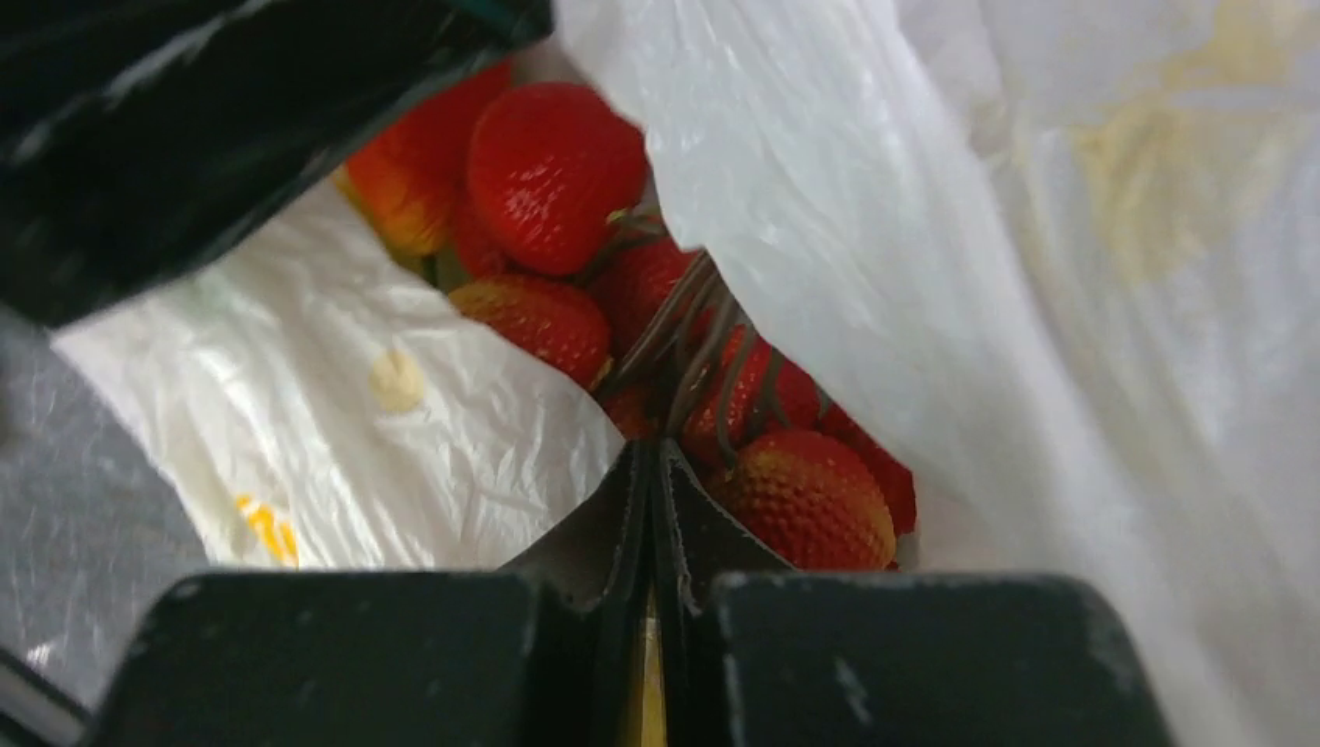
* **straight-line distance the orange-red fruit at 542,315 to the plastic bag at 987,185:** 12.4 centimeters
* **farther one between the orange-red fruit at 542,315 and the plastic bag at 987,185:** the plastic bag
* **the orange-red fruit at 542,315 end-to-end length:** 3.4 centimeters
